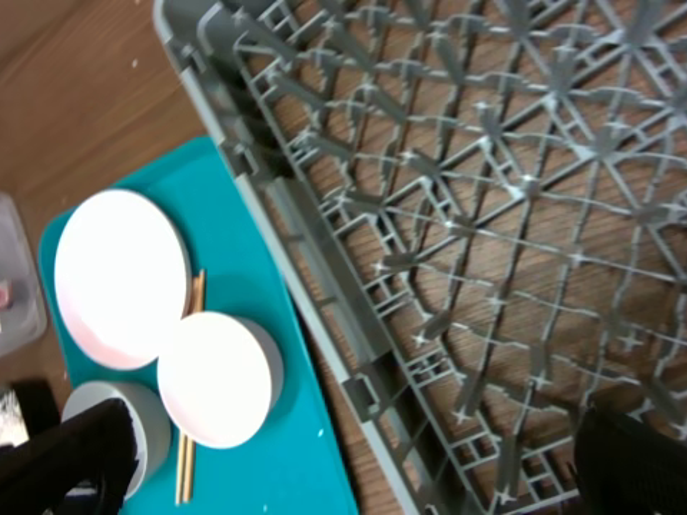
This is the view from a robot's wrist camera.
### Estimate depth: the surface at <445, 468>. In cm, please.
Maybe 35.3cm.

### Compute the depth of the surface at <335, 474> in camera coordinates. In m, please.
It's about 0.420m away.

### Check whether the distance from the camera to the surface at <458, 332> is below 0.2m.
no

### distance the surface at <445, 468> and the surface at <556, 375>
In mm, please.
About 109mm.

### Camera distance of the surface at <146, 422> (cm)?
The depth is 45.4cm.

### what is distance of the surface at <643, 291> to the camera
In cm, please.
Maybe 31.7cm.

